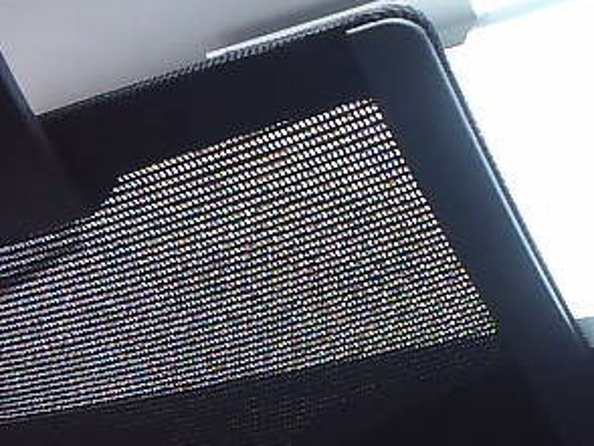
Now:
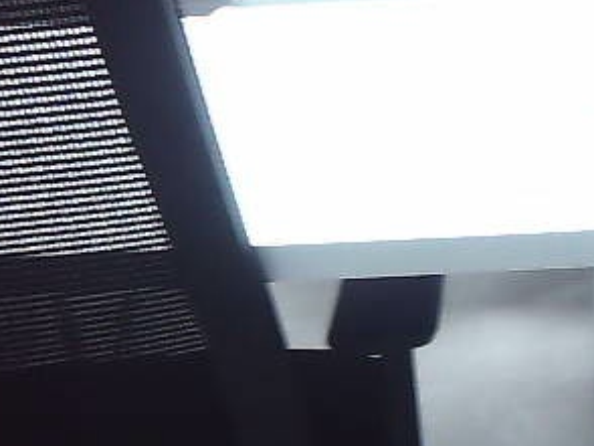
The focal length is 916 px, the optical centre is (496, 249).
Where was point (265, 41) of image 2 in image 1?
[522, 63]
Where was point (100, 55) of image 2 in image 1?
[423, 198]
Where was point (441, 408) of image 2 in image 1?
out of view
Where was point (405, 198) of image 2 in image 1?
out of view
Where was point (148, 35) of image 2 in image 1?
[461, 174]
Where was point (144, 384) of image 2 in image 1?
out of view
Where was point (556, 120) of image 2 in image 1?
out of view
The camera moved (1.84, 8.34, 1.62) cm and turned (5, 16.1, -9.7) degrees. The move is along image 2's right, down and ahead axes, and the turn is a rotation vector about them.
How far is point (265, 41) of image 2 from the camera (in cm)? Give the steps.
Same point in image 1: (522, 63)
Lens distortion: small
Corrected for the turn = (522, 63) rotated by (-5, -16.1, 9.7) degrees = (287, 126)
Parallax in y = 126 − 41 = 85 px
Pixels from centre = 126 − 249 = -123 px
Depth = (focal length × move down − pixels from centre × move ahead) ÷ parallax = (916 × 8.34 − (-123) × 1.62) ÷ 85 = (7639.44 − (-199.26)) ÷ 85 = 7838.7 ÷ 85 = 92.2 cm
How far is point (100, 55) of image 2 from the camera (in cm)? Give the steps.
Same point in image 1: (423, 198)
Lens distortion: small
Corrected for the turn = (423, 198) rotated by (-5, -16.1, 9.7) degrees = (156, 242)
Parallax in y = 242 − 55 = 187 px
Pixels from centre = 242 − 249 = -7 px
Depth = (focal length × move down − pixels from centre × move ahead) ÷ parallax = (916 × 8.34 − (-7) × 1.62) ÷ 187 = (7639.44 − (-11.34)) ÷ 187 = 7650.78 ÷ 187 = 40.9 cm
